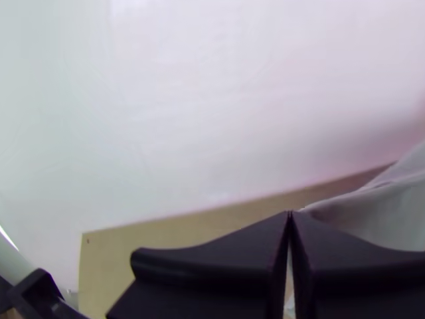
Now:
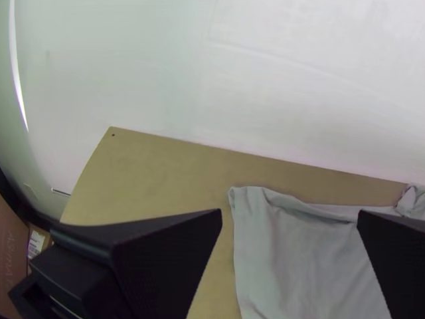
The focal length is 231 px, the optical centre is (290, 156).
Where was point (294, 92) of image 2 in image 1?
[225, 137]
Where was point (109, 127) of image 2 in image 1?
[82, 234]
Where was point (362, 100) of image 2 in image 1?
[302, 111]
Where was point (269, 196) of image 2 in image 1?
hidden
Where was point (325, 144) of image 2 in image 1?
[284, 169]
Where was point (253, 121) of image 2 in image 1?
[201, 180]
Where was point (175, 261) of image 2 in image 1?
on the gripper
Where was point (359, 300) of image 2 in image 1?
hidden
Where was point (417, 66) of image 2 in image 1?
[349, 47]
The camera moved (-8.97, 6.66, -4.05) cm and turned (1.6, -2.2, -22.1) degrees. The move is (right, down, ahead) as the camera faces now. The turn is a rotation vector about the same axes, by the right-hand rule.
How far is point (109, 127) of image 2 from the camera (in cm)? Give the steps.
Same point in image 1: (82, 234)
Lens distortion: too large to triangulate
Depth ≈ 40.3 cm
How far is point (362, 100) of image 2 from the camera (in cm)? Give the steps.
Same point in image 1: (302, 111)
Lens distortion: too large to triangulate
Depth ≈ 47.4 cm
